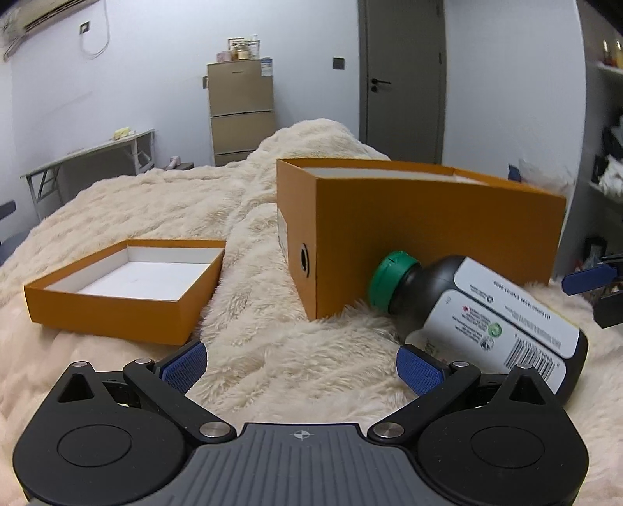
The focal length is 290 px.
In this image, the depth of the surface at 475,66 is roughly 153.6 cm.
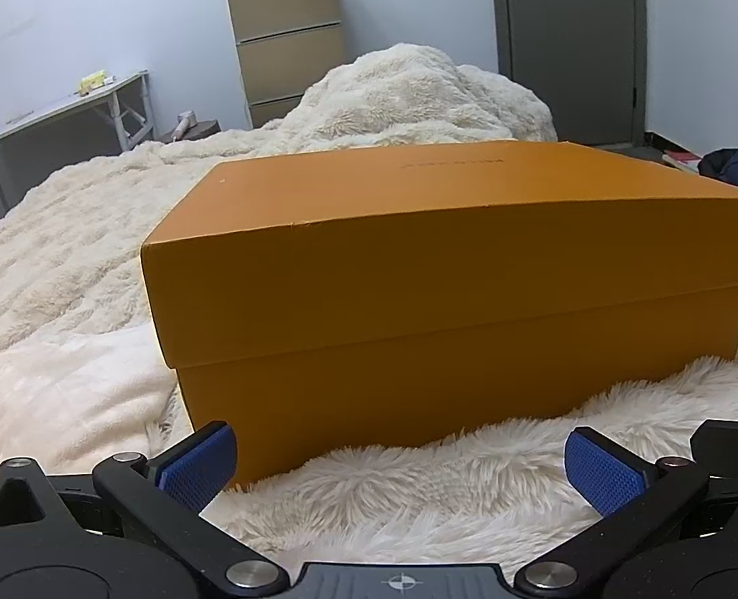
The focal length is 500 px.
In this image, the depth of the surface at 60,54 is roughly 182.7 cm.
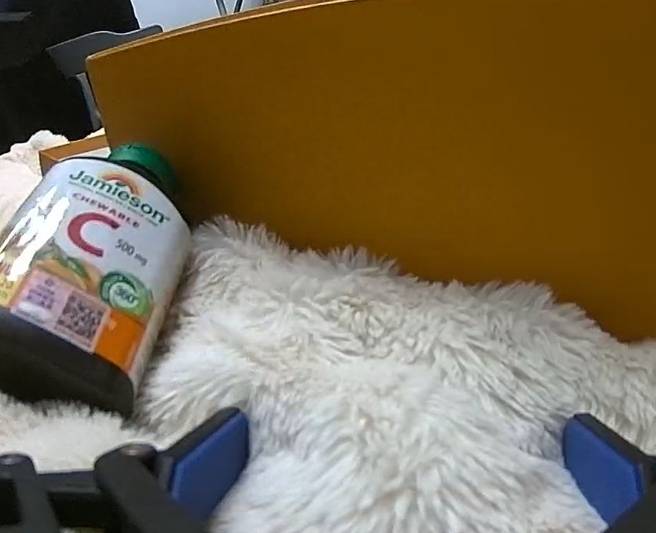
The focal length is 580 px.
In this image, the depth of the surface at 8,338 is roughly 16.0 cm.
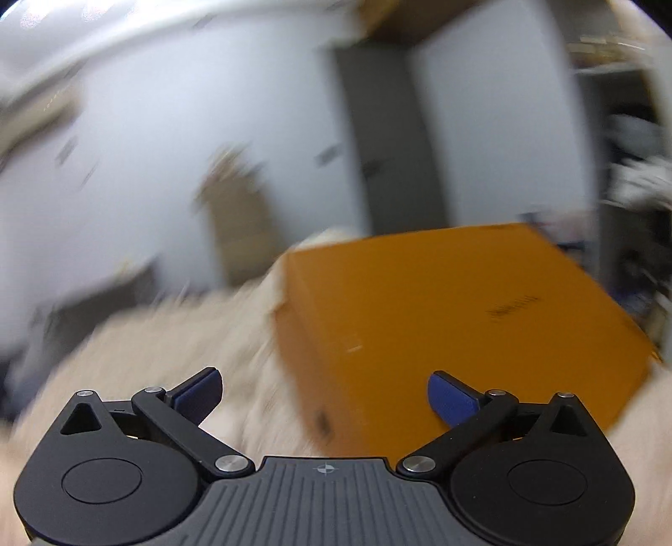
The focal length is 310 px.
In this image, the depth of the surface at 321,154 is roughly 216.7 cm.
